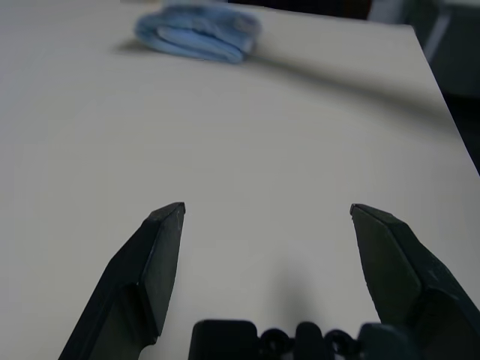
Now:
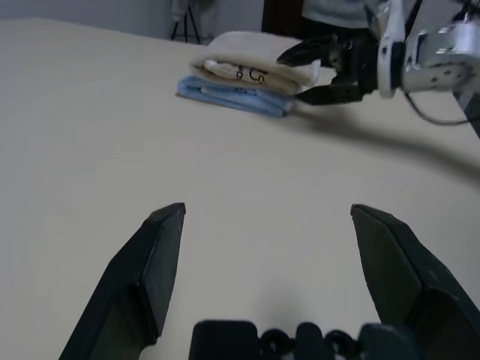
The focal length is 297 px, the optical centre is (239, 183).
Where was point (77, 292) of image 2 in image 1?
out of view
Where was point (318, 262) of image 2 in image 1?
[268, 216]
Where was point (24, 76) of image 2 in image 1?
out of view
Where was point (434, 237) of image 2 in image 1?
[382, 173]
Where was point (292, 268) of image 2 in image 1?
[241, 227]
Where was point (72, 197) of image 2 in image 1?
out of view
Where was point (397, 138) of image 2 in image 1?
[342, 77]
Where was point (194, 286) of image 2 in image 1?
hidden
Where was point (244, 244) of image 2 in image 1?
[187, 209]
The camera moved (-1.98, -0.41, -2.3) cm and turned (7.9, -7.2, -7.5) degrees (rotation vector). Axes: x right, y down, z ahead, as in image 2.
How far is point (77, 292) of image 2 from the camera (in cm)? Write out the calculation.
In image 1: out of view, so can't triangulate
Depth by eye ~ 20.4 cm
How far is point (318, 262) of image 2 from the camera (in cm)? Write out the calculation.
In image 1: (268, 216)
Lens distortion: small
With the camera's turn undone = (268, 216) rotated by (-7.9, 7.2, 7.5) degrees = (300, 266)
Shift in x = 300 - 318 = -18 px
Pixels from centre = 300 - 239 = 61 px
Depth = (focal length * move right - pixels from centre * move ahead) / shift = (297 * (-1.98) - 61 * (-2.3)) / (-18) = (-588.06 - (-140.3)) / (-18) = -447.76 / (-18) = 24.9 cm
